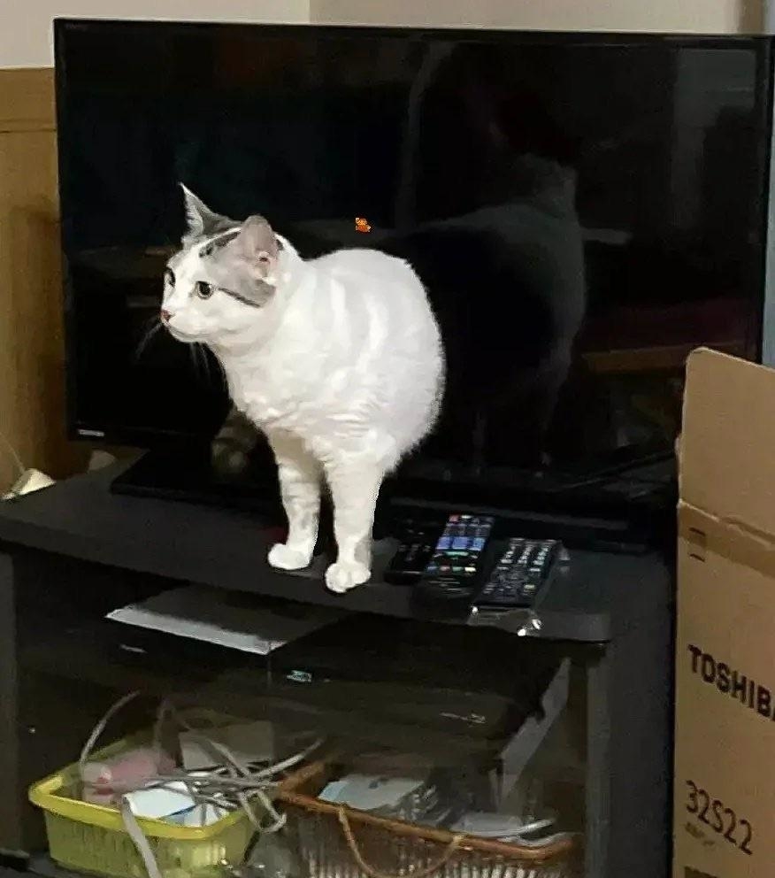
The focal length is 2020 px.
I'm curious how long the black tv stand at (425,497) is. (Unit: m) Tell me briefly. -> 0.56 m or so.
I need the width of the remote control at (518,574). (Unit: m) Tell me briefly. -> 0.05 m wide.
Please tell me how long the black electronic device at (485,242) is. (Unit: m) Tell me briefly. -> Around 0.70 m long.
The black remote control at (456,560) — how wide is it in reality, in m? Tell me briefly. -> 0.05 m wide.
